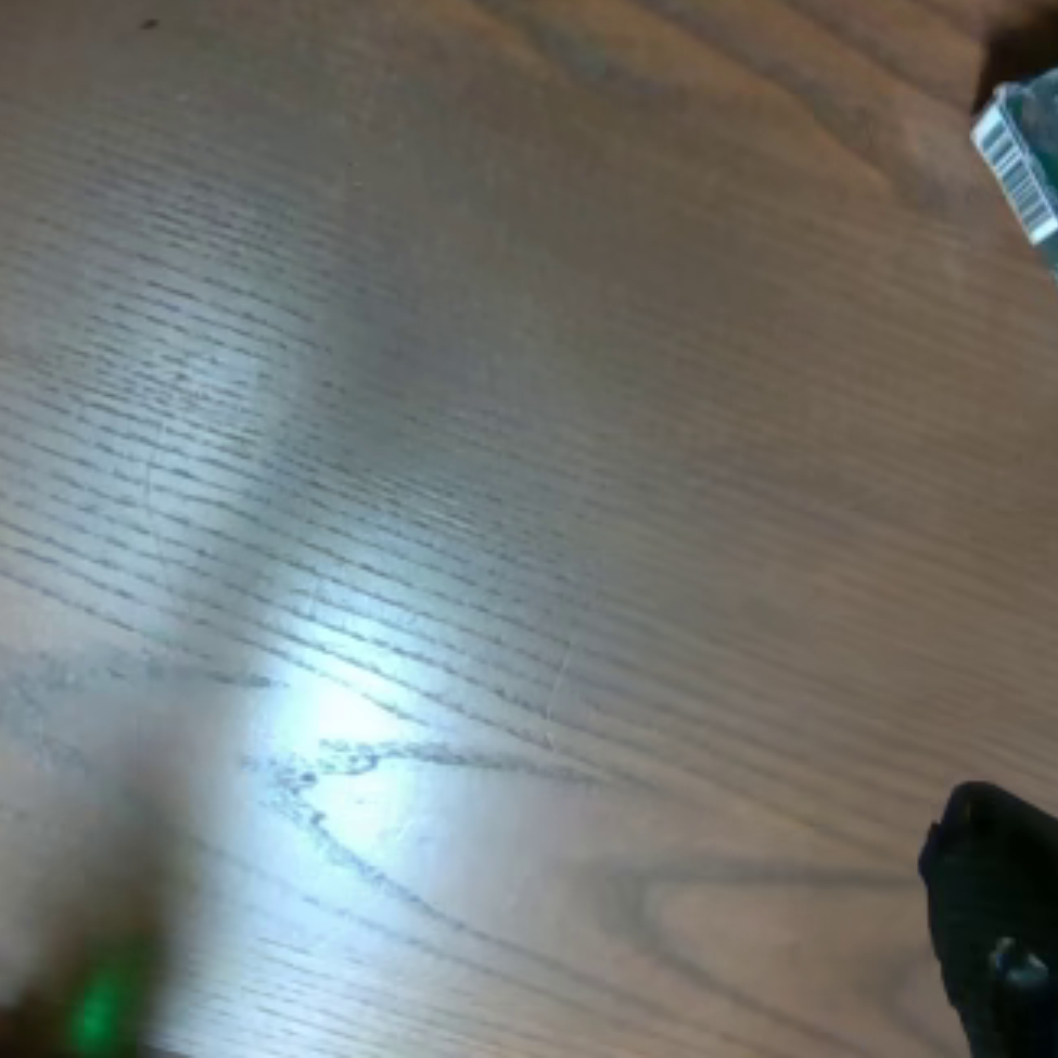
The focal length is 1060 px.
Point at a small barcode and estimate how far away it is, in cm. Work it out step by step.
Location: (1007, 161)
Opposite edges: (983, 115), (1047, 236)
Apparent size = √((1047 − 983)² + (236 − 115)²) = 137 px
Actual size ≈ 3.0 cm
Depth = focal length × actual size / apparent size = 1060 × 3.0 / 137 = 23.2 cm
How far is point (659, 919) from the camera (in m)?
0.340
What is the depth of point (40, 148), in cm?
25.3
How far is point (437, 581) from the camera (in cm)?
29.4
